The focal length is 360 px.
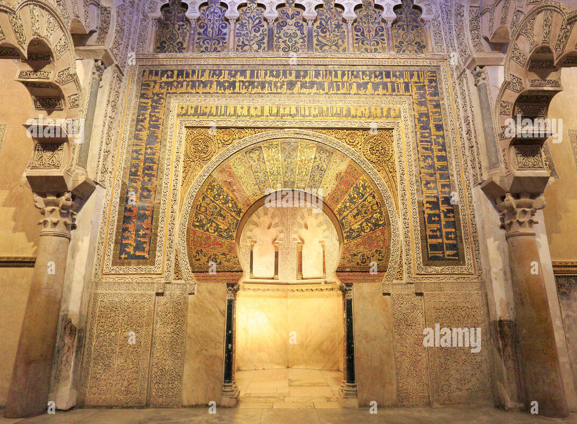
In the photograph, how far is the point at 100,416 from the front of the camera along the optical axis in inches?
138

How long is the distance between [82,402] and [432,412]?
3.75 metres

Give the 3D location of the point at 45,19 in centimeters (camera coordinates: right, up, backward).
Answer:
(-247, 196, -375)

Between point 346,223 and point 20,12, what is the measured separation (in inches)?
156

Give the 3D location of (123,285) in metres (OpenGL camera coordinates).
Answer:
(-1.95, -0.87, -4.24)

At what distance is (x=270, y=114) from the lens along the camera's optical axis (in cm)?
494

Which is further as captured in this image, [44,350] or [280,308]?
[280,308]

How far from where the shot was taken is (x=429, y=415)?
360 centimetres

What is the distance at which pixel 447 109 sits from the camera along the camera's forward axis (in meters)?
4.94

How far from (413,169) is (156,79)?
375cm

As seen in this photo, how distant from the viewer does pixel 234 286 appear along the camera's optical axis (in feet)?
14.1

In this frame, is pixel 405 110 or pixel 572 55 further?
pixel 405 110

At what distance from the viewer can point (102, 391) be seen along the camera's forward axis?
389 cm

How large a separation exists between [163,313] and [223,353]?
839mm

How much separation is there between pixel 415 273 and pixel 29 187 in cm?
459

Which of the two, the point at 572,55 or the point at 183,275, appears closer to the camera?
the point at 572,55

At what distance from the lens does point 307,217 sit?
304 inches

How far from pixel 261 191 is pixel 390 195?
1.66m

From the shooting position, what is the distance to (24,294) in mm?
4262

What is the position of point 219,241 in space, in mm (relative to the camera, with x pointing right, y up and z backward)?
(-844, -364, -4413)

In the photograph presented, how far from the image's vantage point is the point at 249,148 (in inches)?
189

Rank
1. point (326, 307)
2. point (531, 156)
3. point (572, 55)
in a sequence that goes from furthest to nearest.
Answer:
point (326, 307) → point (531, 156) → point (572, 55)

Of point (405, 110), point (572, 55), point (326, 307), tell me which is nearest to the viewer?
point (572, 55)
